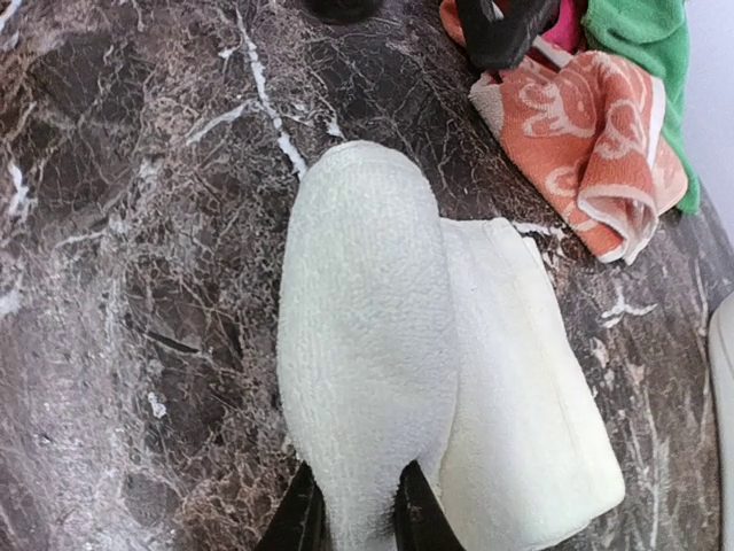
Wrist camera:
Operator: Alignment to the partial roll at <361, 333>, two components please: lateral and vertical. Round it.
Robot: Approximately 0 cm right and 4 cm up.
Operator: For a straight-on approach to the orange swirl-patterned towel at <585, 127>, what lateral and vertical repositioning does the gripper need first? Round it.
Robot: 12 cm right and 8 cm up to line up with the orange swirl-patterned towel at <585, 127>.
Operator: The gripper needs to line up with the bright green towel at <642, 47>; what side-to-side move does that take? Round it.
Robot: 22 cm right.
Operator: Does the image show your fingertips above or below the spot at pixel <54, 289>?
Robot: In the image, the fingertips are below the spot at pixel <54, 289>.
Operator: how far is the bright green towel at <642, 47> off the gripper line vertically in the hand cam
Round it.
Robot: Should be 16 cm up.
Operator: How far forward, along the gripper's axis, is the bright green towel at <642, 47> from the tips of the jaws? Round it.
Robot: Approx. 21 cm.
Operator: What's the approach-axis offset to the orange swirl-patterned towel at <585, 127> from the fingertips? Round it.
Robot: 14 cm along the approach axis.
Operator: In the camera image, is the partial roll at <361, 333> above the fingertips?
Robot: Yes.
